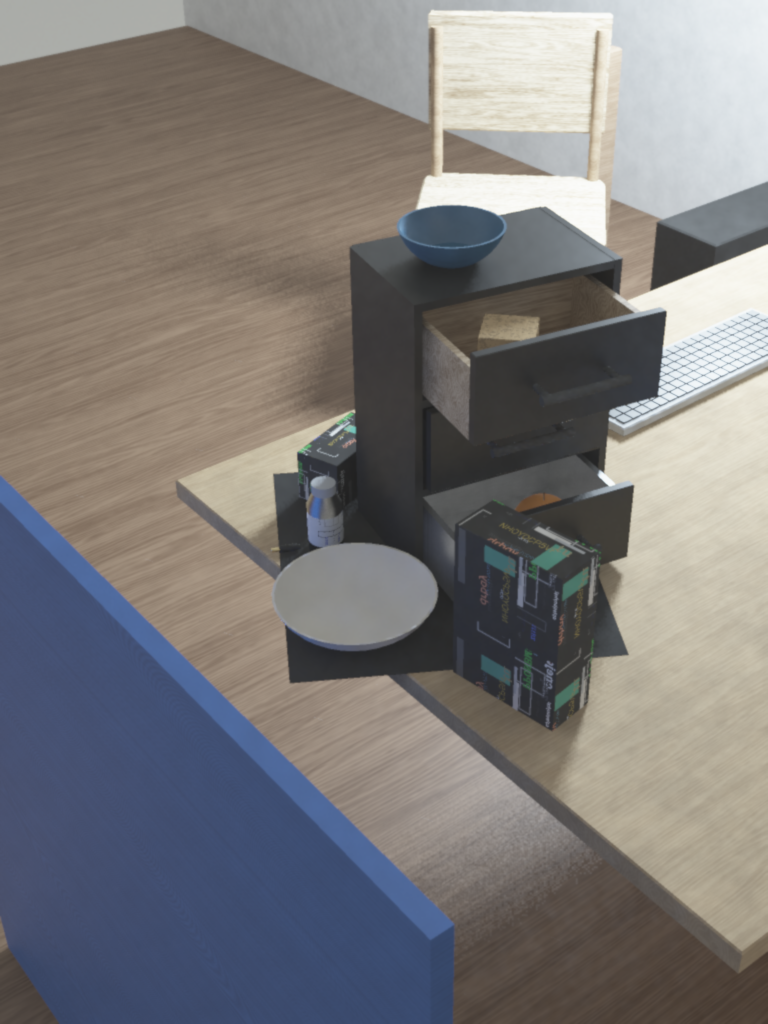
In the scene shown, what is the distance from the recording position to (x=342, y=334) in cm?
378.1

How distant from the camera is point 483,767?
244.3cm

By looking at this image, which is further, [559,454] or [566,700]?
[559,454]

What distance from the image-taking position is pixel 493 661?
152.6 cm

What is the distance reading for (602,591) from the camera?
1.705 m

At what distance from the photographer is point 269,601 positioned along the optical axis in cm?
283.5

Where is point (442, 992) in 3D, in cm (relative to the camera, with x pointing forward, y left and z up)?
(94.1, -3.9, -32.0)

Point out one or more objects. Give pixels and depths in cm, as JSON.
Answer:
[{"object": "bowl", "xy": [354, 596], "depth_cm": 169.8}, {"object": "bottle", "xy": [324, 514], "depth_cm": 173.5}]

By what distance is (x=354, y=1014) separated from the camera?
3.475 feet

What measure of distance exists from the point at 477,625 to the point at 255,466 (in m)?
0.544

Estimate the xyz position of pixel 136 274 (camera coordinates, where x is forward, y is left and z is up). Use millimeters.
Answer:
(4113, 720, 691)

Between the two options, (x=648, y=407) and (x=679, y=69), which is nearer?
(x=648, y=407)

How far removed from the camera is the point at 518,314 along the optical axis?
5.457 feet

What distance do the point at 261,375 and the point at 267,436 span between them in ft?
0.985

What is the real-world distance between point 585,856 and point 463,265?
110.8 cm

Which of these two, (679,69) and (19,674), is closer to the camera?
(19,674)

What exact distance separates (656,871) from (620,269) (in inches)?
26.52

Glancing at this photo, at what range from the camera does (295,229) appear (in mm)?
4362
